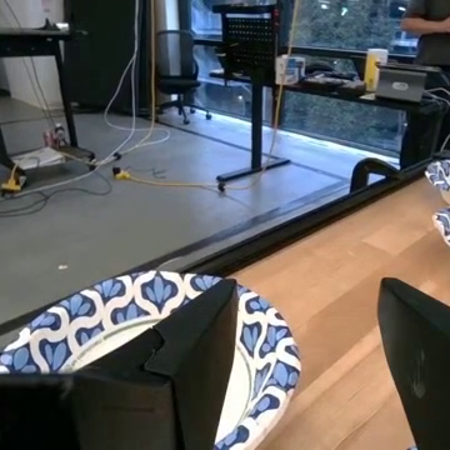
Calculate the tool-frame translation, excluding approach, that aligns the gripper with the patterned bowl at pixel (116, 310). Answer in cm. You'd move 13.4 centimetres left and 11.3 centimetres down.
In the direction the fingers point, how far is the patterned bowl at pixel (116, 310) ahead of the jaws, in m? Looks like 0.178 metres.
